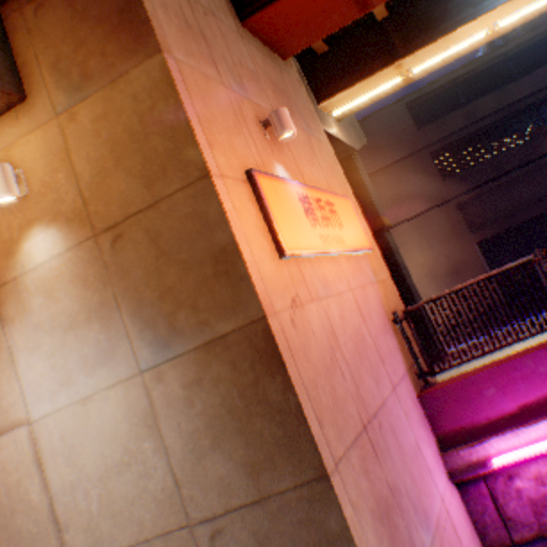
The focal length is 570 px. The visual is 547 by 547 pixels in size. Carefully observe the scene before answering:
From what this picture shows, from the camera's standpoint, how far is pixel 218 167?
6.02 metres

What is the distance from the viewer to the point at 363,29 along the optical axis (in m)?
13.9

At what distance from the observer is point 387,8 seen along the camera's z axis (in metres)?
13.6

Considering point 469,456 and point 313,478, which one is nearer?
point 313,478

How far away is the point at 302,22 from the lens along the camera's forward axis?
10.0 metres

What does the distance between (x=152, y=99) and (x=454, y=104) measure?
87.6ft

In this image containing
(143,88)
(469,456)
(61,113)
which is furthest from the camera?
(469,456)

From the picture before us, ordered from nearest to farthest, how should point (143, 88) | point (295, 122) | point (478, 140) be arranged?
1. point (143, 88)
2. point (295, 122)
3. point (478, 140)

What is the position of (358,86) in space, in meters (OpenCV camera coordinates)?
(2.23, -4.93, 14.28)

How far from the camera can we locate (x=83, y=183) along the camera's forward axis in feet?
20.9

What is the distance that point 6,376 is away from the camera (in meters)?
6.85

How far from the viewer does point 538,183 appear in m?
27.2

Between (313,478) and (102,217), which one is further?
(102,217)

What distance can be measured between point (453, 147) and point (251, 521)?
27085 millimetres

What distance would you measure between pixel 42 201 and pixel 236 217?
2.36 m

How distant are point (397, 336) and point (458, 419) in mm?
1559

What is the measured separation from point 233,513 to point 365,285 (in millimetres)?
4538

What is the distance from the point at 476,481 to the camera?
9070mm

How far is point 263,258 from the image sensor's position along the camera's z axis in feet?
20.0

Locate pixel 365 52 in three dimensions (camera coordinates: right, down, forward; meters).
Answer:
(2.38, -5.74, 13.93)

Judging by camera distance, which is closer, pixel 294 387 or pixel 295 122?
pixel 294 387

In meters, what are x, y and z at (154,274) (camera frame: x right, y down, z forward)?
(-1.21, -0.04, 6.07)

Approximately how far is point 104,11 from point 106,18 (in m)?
0.09
